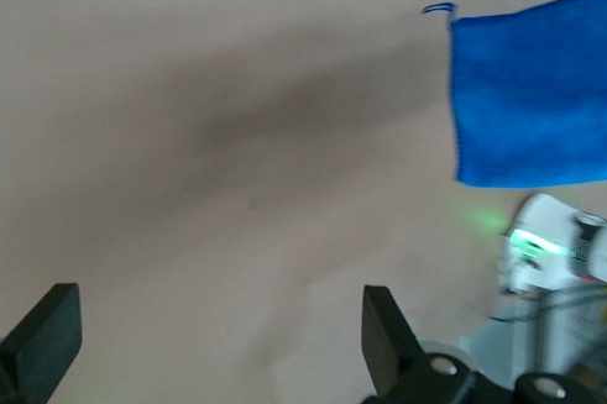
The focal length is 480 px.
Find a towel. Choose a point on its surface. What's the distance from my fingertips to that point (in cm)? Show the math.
Where the fingertips would meet: at (221, 314), depth ≈ 16.4 cm
Towel: at (548, 75), depth ≈ 39.2 cm
Forward = object depth - fingertip depth = 39.2 - 16.4 = 22.8 cm
Right of the fingertips ≈ 25.5 cm
Down from the fingertips ≈ -11.0 cm
Total distance = sqrt(forward^2 + right^2 + down^2) = sqrt(22.8^2 + 25.5^2 + (-11.0)^2) = 35.9 cm
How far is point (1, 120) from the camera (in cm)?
48.2
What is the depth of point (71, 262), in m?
0.551
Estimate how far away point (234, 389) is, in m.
0.721
